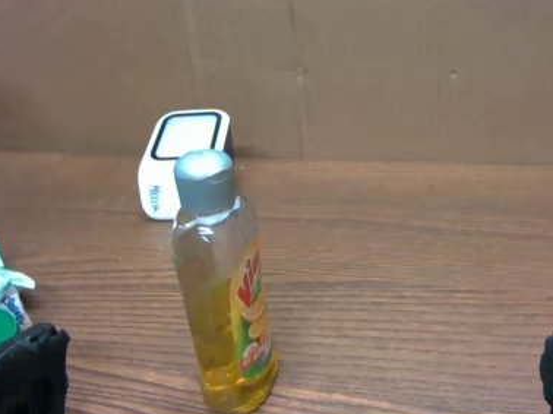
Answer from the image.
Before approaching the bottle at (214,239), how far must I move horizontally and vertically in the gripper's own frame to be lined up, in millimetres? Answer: Left 54mm; down 62mm.
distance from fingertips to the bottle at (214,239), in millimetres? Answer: 163mm.
